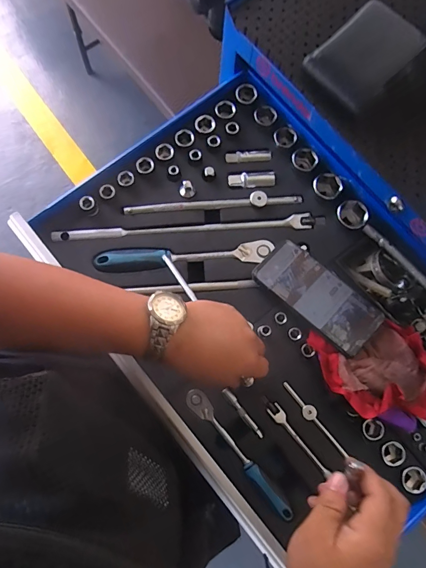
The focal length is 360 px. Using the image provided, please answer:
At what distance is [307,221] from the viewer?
52.0 cm

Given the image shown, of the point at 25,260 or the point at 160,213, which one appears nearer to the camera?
the point at 25,260

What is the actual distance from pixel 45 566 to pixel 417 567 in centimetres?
150.6

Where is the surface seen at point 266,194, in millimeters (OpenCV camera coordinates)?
(73, -120, 523)

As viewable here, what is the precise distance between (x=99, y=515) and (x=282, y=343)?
320 millimetres

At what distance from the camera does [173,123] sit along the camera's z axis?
1.743ft

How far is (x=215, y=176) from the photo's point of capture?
0.53 m

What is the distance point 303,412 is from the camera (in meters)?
0.44

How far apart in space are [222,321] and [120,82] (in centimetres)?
147.8

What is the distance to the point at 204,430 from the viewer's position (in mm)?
431

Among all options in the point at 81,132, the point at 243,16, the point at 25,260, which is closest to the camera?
the point at 25,260

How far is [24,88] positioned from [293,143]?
153.2 centimetres

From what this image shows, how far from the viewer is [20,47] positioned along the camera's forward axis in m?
1.71

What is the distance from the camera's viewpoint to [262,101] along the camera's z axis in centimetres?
55.4

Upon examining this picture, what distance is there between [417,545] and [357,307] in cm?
123.4

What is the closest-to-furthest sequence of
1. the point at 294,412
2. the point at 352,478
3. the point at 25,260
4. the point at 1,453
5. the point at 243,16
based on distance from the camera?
the point at 1,453 < the point at 352,478 < the point at 25,260 < the point at 294,412 < the point at 243,16

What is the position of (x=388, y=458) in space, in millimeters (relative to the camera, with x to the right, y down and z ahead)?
(216, 216, 434)

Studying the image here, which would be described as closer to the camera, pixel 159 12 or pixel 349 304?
pixel 349 304

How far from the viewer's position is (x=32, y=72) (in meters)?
1.73

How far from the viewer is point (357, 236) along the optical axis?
0.51 metres

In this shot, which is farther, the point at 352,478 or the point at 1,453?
the point at 352,478

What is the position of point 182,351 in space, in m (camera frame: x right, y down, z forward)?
(-0.030, 0.068, 0.352)

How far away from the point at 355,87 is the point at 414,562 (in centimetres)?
145.5
